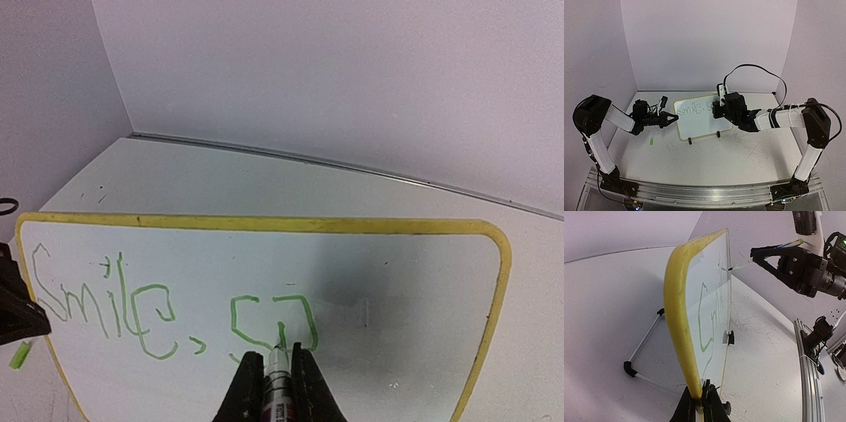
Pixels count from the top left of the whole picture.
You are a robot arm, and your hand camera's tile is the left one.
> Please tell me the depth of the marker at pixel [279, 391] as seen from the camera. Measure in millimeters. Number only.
71
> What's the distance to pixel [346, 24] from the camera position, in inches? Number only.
13.9
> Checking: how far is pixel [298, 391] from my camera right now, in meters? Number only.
0.071
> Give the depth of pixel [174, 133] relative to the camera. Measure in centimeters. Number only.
64.9
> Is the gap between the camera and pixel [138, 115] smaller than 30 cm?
no
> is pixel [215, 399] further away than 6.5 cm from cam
yes
